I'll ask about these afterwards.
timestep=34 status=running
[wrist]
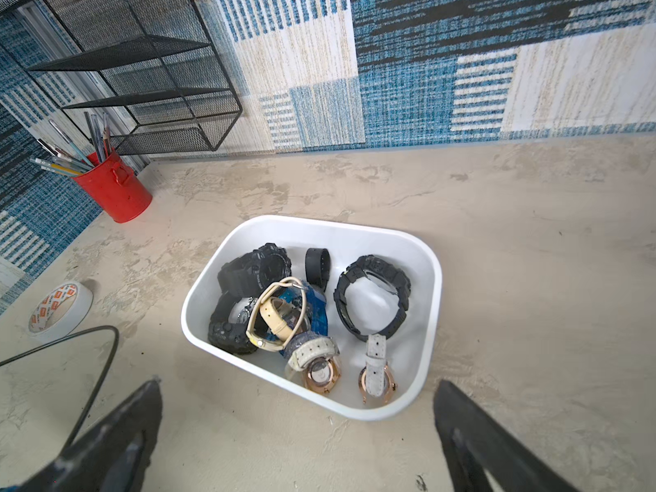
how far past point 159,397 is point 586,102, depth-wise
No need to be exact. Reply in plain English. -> 326mm more distance.
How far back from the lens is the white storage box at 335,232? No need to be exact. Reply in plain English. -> Looks like 318mm.
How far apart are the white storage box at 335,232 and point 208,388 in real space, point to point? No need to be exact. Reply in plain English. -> Close to 215mm.
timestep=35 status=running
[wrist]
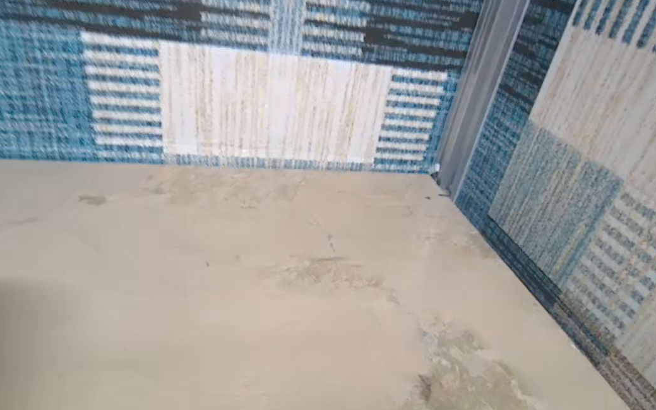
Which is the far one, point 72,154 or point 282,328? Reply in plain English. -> Point 72,154.
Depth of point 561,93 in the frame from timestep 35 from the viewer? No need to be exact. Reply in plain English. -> Looks like 423mm.
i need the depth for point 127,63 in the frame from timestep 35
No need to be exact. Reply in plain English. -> I'd say 445mm.
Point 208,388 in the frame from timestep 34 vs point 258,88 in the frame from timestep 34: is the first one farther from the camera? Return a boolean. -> False
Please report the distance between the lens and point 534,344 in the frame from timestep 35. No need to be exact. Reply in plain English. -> I'd say 326mm.
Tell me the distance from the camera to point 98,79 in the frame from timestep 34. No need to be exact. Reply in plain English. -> It's 577mm away.
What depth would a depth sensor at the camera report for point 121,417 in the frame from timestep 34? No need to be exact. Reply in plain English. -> About 70mm from the camera.
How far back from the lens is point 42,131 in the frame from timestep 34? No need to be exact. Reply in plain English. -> Point 42,131 in the frame from timestep 34 sits about 537mm away.
